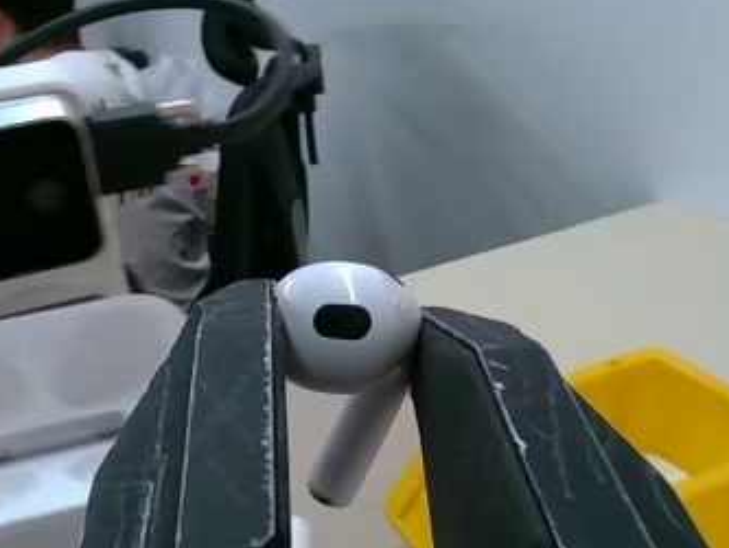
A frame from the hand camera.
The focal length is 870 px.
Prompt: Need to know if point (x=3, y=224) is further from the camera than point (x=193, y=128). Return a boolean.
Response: False

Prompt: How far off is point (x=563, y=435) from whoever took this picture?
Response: Close to 7.1 cm.

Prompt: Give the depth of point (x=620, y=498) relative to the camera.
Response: Its depth is about 6.6 cm.

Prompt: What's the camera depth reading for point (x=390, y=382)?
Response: It's roughly 10.2 cm from the lens.

